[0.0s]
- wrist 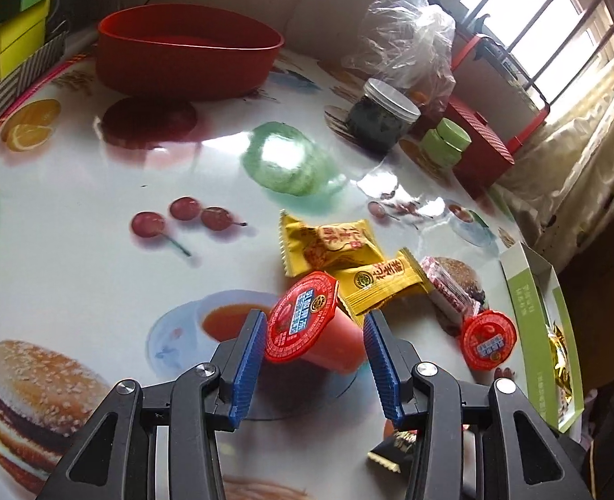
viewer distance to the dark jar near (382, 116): 25.9 cm
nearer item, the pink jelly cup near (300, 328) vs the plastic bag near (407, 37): the pink jelly cup
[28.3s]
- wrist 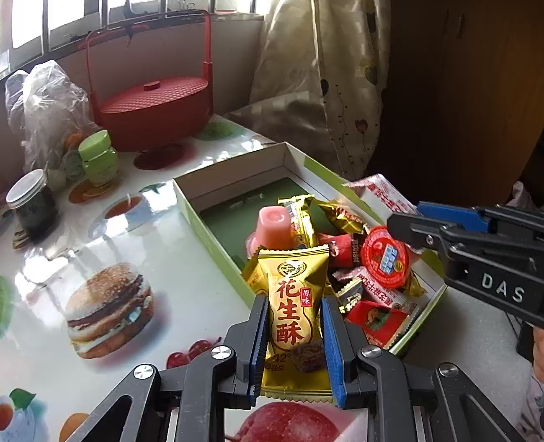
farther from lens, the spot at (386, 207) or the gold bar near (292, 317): the spot at (386, 207)
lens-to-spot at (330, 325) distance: 9.0 cm
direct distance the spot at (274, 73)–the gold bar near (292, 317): 70.4 cm
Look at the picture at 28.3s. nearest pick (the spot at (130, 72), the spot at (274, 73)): the spot at (130, 72)
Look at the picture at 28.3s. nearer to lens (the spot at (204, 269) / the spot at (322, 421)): the spot at (322, 421)
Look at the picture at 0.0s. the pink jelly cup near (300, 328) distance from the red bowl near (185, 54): 21.3 cm
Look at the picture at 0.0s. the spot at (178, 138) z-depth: 17.5 cm
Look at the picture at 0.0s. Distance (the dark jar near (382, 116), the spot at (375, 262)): 17.9 cm
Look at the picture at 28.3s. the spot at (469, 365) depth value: 14.1 cm
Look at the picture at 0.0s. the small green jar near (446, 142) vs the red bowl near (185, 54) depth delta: 15.0 cm
